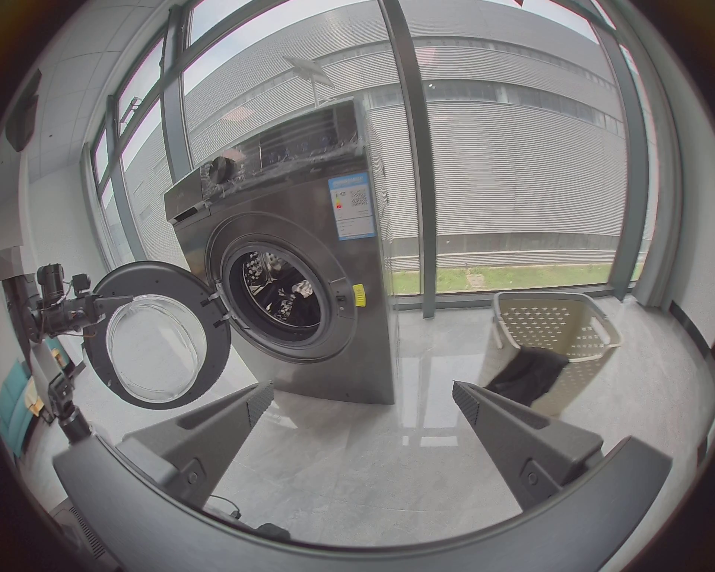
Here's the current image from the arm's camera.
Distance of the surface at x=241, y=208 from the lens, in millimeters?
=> I'd say 356 mm.
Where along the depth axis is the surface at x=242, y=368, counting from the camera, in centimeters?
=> About 87.6 cm from the camera.
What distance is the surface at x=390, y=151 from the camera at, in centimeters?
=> Around 77.2 cm.
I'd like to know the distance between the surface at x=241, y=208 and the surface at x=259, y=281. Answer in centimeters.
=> roughly 35.8 cm
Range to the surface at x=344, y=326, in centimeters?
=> That's 46.7 cm.
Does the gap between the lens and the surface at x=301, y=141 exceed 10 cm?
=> yes
